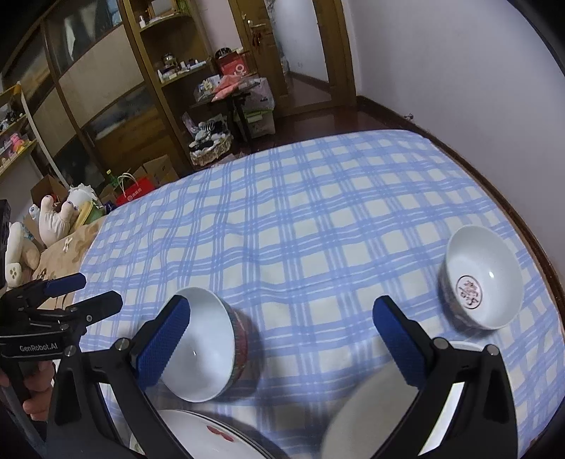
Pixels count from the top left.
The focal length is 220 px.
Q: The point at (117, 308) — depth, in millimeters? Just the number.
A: 133
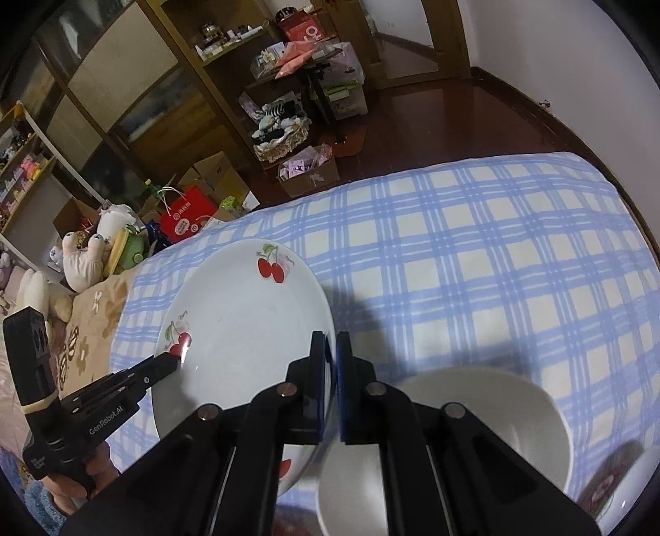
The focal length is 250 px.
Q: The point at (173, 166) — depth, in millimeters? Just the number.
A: 1209
